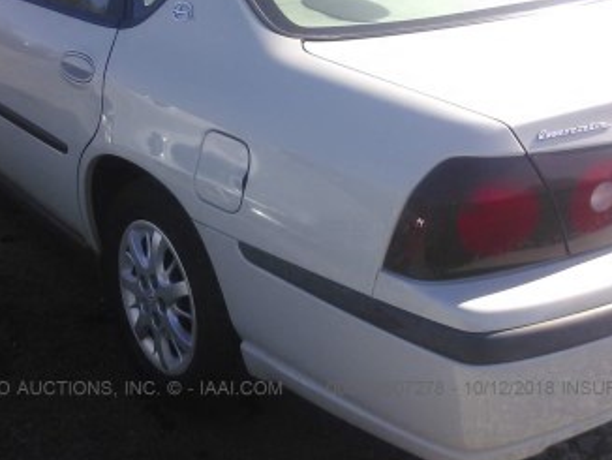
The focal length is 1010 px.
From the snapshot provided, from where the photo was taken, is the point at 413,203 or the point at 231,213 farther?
the point at 231,213

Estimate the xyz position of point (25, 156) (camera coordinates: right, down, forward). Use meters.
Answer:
(-1.05, -0.27, 3.79)

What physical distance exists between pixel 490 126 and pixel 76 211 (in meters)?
1.76

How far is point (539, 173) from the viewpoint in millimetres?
2227

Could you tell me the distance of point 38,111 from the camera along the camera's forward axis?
356cm

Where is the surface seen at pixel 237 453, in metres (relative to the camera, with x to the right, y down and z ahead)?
(-0.20, 0.66, 3.05)

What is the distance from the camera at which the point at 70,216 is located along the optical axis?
3560 mm

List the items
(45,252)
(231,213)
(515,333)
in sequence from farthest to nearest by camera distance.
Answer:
(45,252)
(231,213)
(515,333)

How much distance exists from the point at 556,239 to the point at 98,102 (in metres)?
1.56

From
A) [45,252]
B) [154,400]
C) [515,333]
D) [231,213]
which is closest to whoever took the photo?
[515,333]

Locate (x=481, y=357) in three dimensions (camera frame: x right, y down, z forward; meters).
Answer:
(0.37, 0.27, 2.17)

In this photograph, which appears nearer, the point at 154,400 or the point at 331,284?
the point at 331,284

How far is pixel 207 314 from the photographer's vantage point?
288cm

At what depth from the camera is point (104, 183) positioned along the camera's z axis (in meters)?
3.34

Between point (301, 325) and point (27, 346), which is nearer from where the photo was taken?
point (301, 325)

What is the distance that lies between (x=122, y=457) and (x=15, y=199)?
145cm

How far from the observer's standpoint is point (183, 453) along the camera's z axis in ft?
10.0

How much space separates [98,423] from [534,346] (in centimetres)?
155

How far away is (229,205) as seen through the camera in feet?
8.65

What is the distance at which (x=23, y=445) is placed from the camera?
3076 millimetres

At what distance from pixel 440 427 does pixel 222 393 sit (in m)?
0.97

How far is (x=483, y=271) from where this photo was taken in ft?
7.42

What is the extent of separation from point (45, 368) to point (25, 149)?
837 millimetres
